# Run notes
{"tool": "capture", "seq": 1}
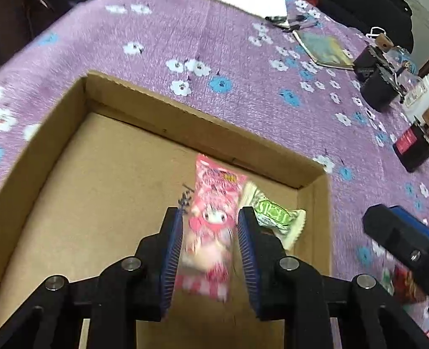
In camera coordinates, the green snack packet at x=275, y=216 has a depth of 17.2 centimetres.
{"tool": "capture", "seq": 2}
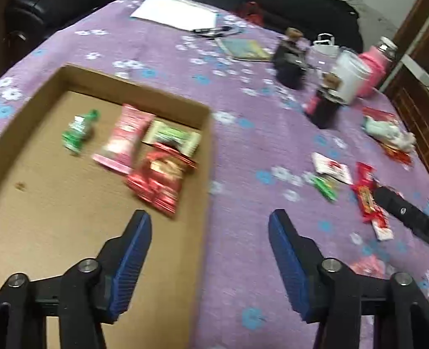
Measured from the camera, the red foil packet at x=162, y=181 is 23.6 centimetres away.
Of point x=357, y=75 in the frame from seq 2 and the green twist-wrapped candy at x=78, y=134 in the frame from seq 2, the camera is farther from point x=357, y=75 in the frame from seq 2.
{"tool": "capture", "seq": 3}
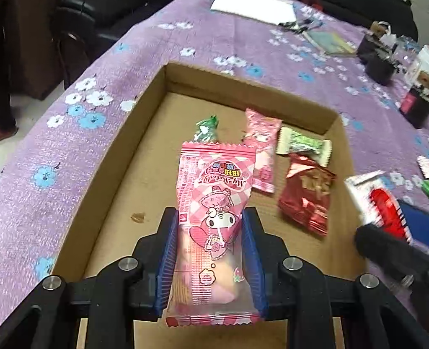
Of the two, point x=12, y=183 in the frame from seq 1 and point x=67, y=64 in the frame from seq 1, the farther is point x=67, y=64 in the frame from seq 1.
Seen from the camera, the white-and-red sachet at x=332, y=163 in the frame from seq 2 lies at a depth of 35.9 centimetres.
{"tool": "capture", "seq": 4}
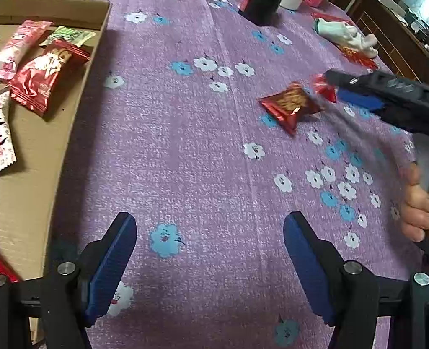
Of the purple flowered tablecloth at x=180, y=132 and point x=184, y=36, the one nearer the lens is the purple flowered tablecloth at x=180, y=132.
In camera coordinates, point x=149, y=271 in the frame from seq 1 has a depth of 7.5 centimetres.
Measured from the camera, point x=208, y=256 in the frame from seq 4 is 16.6 centimetres away.
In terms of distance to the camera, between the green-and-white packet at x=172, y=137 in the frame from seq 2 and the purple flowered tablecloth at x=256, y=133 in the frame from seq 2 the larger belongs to the purple flowered tablecloth.
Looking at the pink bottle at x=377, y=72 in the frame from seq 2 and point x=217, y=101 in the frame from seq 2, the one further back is the pink bottle at x=377, y=72 in the frame from seq 2.
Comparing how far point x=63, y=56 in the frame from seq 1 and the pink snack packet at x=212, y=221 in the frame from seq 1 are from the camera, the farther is point x=63, y=56 in the frame from seq 1.
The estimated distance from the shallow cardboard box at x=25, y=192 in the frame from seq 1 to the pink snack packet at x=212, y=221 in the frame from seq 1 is 11.8 centimetres.
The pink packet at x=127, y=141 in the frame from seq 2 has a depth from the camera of 24.9 centimetres.
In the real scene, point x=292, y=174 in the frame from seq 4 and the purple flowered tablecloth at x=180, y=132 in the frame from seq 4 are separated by 10.5 centimetres, point to point.
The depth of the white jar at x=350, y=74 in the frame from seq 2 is 47.0 centimetres.
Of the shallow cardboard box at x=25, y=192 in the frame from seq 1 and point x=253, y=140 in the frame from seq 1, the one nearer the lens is the shallow cardboard box at x=25, y=192 in the frame from seq 1.
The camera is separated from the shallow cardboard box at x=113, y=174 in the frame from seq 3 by 18.6 centimetres.
